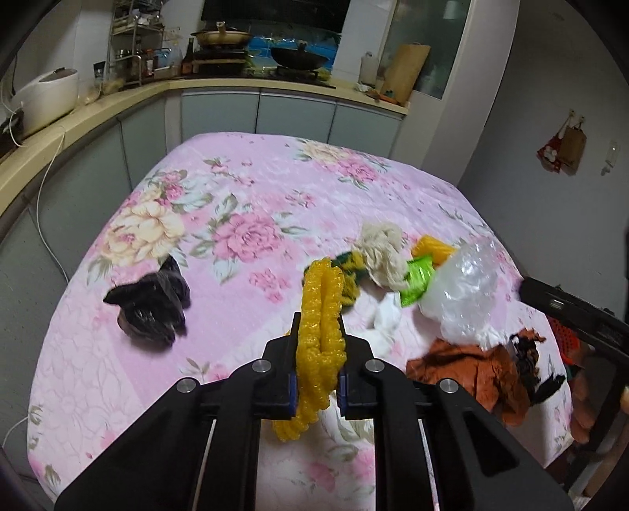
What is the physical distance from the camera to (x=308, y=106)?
95.9cm

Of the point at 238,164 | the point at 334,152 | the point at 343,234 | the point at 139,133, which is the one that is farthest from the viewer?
the point at 139,133

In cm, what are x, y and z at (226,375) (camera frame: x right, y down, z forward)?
(-6.1, 8.0, 14.9)

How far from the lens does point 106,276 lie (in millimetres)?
171

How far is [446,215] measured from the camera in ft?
1.278

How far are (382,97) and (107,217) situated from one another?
4.342 feet

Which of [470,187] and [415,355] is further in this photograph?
[470,187]

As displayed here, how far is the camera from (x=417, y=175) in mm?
491

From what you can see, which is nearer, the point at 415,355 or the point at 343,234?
the point at 415,355

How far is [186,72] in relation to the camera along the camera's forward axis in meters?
0.960

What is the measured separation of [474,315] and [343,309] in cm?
12.3

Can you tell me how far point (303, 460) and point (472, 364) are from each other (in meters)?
0.134

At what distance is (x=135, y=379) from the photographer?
0.124 m

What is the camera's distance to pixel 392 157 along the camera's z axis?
4.001 ft

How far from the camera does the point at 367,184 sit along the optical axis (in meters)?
0.398

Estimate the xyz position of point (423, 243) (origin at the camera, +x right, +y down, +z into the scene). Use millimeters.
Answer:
(128, -20, 261)

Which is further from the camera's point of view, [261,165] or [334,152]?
[334,152]

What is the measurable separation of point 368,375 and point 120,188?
812 mm

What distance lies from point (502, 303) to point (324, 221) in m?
0.276

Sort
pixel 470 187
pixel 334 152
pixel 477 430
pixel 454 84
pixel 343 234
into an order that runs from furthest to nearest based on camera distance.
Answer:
1. pixel 470 187
2. pixel 454 84
3. pixel 334 152
4. pixel 343 234
5. pixel 477 430

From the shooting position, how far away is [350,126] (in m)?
1.071

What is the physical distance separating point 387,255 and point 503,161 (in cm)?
240.7

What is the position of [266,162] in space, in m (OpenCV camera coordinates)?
(-0.077, -0.162, 0.370)
